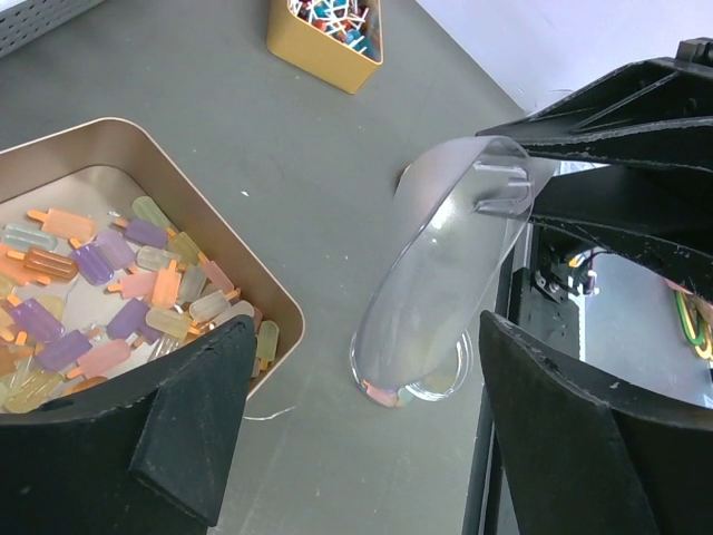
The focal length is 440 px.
Tell me whether the tray located at [87, 169] sits left of the fingers.
Yes
How far must I push the gripper forward so the fingertips line up with the tray located at [87, 169]?
I'd say 15.8 cm.
